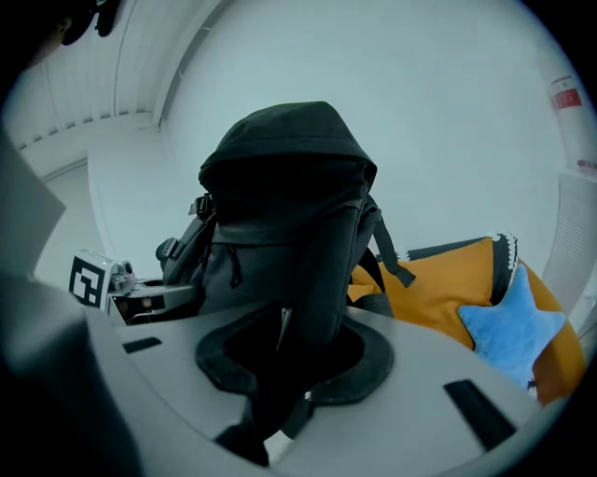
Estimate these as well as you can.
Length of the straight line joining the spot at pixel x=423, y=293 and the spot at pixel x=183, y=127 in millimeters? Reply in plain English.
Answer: Estimated: 2033 mm.
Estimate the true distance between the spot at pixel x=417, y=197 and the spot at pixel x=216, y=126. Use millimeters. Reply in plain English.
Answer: ~1195 mm
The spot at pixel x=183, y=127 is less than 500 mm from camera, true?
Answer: no
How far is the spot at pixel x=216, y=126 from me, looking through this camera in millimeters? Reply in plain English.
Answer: Looks like 737 mm.
